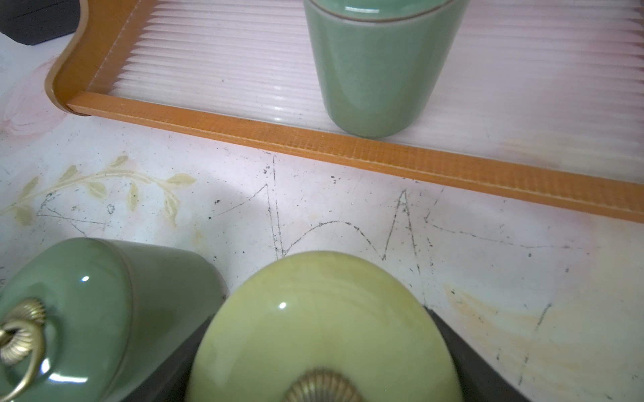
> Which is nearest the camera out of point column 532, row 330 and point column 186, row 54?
point column 532, row 330
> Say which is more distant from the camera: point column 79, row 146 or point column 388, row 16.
point column 79, row 146
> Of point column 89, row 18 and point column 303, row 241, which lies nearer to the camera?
point column 303, row 241
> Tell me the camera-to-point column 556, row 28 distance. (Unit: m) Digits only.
0.18
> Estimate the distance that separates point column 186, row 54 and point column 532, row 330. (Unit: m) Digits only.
0.36
